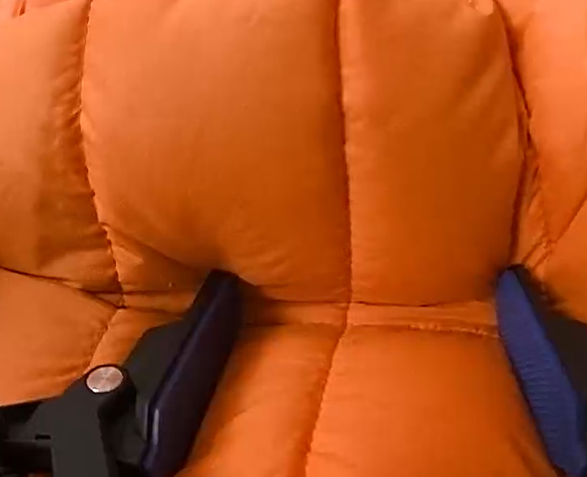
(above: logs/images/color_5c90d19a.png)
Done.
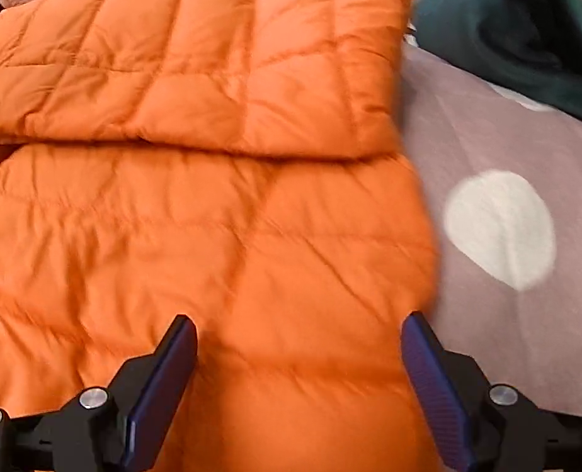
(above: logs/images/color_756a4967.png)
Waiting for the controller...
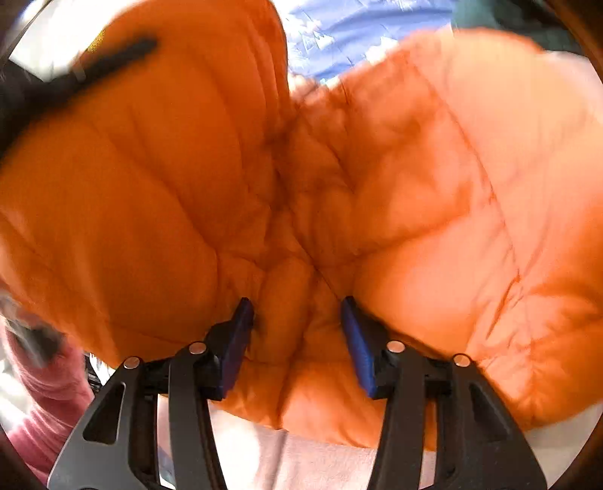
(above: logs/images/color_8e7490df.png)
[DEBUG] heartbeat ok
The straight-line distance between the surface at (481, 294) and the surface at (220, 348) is 9.4 cm.
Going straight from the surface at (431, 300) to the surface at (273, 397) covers 7.6 cm.
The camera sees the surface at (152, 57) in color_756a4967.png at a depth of 19.6 cm.
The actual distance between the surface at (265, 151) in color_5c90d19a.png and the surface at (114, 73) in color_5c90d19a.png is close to 3.9 cm.
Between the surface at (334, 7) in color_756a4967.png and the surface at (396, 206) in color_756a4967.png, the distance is 13.5 cm.
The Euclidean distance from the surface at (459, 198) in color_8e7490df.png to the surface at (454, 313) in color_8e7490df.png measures 4.6 cm.
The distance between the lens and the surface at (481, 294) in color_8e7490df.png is 6.3 cm.
